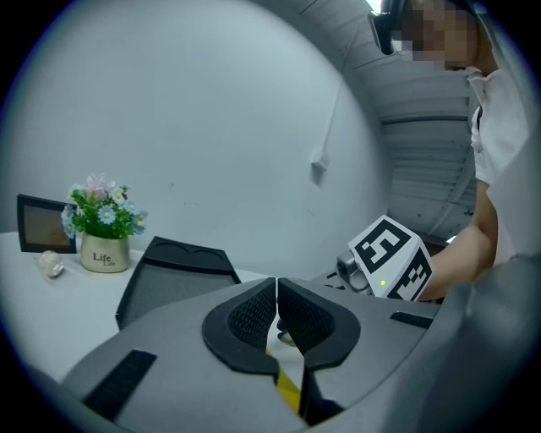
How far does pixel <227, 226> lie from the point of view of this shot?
43.7cm.

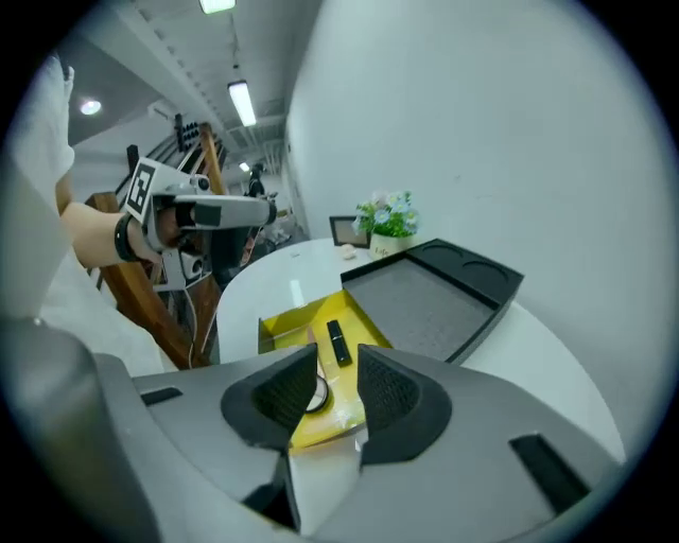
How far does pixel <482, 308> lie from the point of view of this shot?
17.4cm.

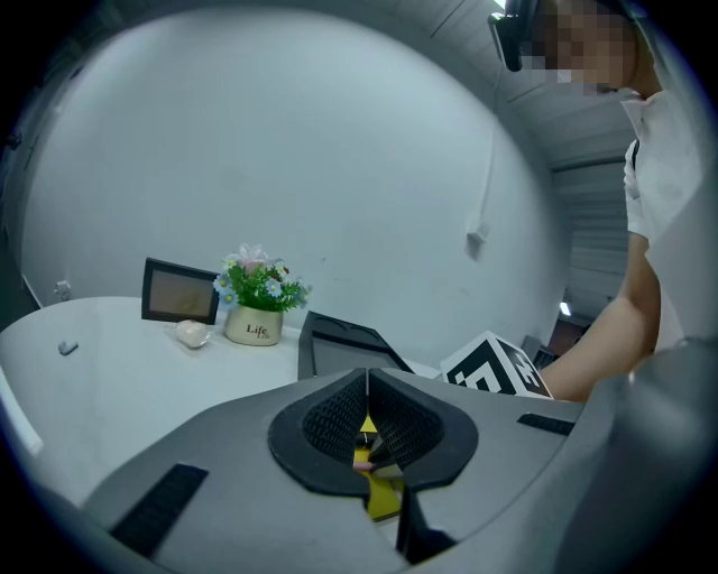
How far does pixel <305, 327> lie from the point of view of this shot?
36.6cm.

